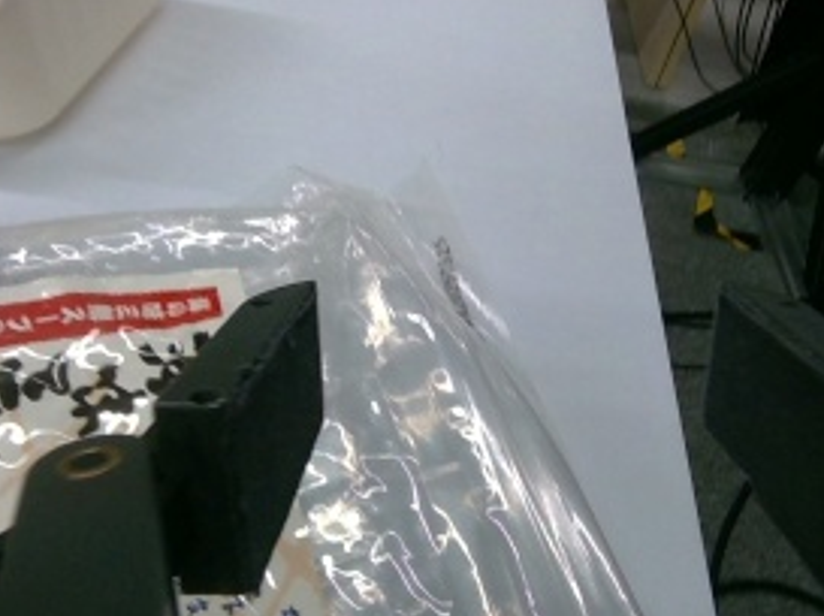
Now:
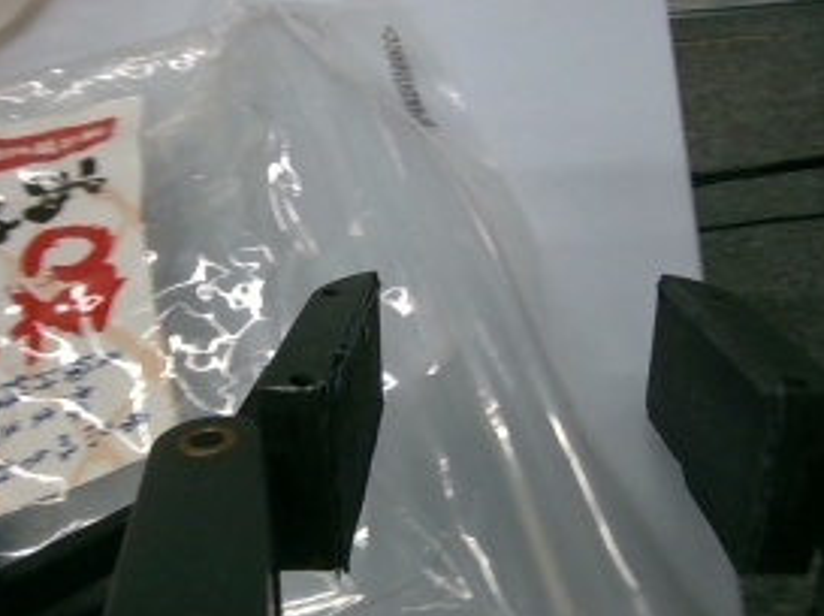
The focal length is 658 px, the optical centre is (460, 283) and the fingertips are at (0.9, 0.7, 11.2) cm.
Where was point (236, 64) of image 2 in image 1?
[325, 255]
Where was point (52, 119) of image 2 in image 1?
[154, 279]
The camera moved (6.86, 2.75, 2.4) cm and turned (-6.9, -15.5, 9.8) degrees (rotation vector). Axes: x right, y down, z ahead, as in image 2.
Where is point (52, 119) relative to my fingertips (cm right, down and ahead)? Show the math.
Same point in image 1: (154, 279)
Lens distortion: small
Without the rotation = (154, 279) rotated by (6.9, 15.5, -9.8) degrees = (346, 237)
Shift in x = 346 - 52 = 294 px
Pixels from centre = 346 - 460 = -114 px
Depth = (focal length · move right - pixels from centre · move ahead) / shift = (658 · 6.86 - (-114) · 2.4) / 294 = (4513.88 - (-273.6)) / 294 = 4787.48 / 294 = 16.3 cm
Right of the camera = (x - centre x) · depth / focal length = (52 - 460) · 16.3 / 658 = -10.1 cm
Down from the camera = (y - centre y) · depth / focal length = (119 - 283) · 16.3 / 658 = -4.1 cm
From the fingertips = (right, down, depth) - fingertips = (-10.1, -4.1, 16.3) - (0.9, 0.7, 11.2) = (-11.0, -4.8, 5.1) cm
Is that point where the fingertips would close? no
